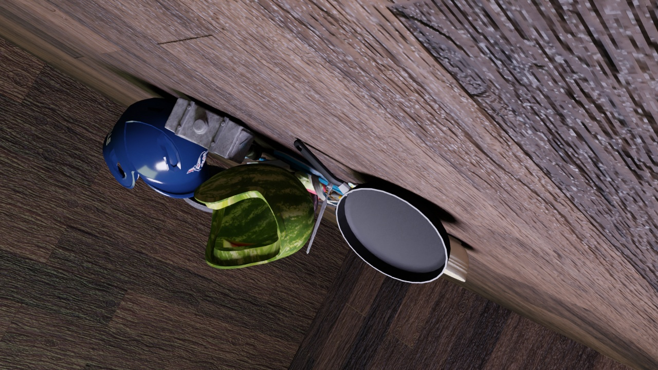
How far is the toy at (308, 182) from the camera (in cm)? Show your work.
Edges: (295, 173), (325, 192)
True size across the view: about 9.2 cm
Size in the image = sqrt((325 - 295)^2 + (192 - 173)^2) = 36 px
Focal length: about 470 px
Distance = focal length * true size / size in the image = 470 * 9.2 / 36 = 120.1 cm
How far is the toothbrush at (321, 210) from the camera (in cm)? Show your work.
Edges: (312, 175), (307, 253)
True size across the view: about 17.0 cm
Size in the image = sqrt((312 - 307)^2 + (253 - 175)^2) = 78 px
Distance = focal length * true size / size in the image = 470 * 17.0 / 78 = 102.4 cm
